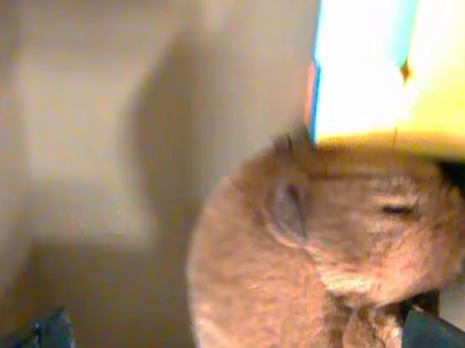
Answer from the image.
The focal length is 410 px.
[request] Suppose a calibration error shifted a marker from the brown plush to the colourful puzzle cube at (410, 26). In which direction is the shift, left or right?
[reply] right
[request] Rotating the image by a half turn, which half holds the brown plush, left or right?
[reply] left
